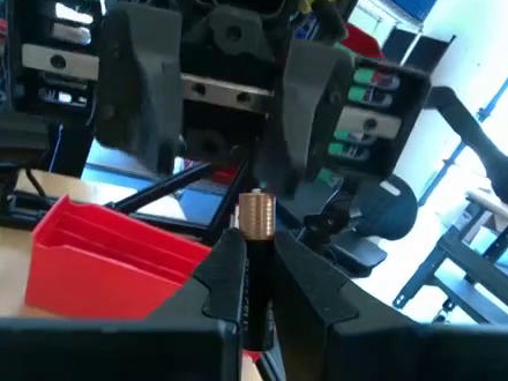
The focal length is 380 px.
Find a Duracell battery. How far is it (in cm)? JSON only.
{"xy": [255, 221], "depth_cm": 10.0}
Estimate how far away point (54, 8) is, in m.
0.15
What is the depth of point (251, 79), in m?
0.17
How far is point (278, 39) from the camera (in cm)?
17.0
